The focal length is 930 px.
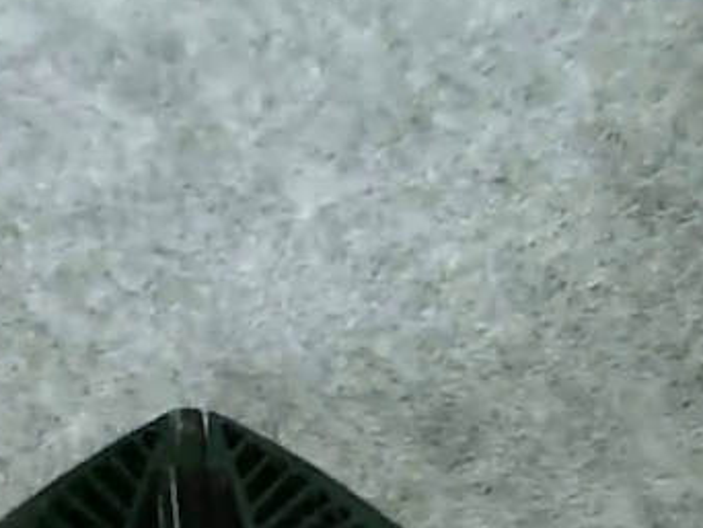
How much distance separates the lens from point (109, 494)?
0.357 ft

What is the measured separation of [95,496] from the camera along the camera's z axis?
108 mm

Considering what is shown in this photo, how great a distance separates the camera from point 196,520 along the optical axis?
117 millimetres

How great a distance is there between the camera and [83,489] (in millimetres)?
108
